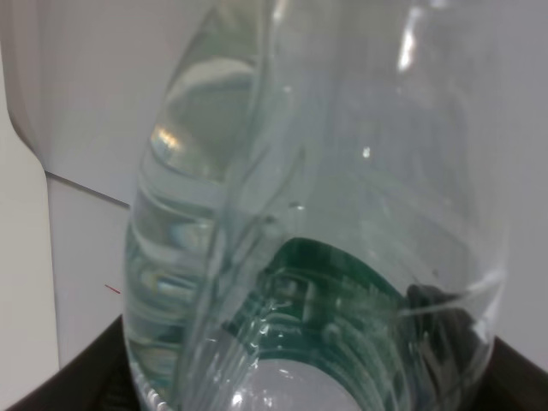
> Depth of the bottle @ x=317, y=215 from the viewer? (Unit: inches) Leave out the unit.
11.2
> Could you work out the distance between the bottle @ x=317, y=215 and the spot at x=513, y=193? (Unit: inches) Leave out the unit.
3.9
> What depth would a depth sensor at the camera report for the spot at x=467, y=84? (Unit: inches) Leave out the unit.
8.9
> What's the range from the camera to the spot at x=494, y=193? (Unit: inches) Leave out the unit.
9.6
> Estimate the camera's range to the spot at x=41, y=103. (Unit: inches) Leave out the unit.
10.6
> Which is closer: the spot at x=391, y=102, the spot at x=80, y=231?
spot at x=391, y=102
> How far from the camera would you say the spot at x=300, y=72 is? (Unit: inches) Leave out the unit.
9.8
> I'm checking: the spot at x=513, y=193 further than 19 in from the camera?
no
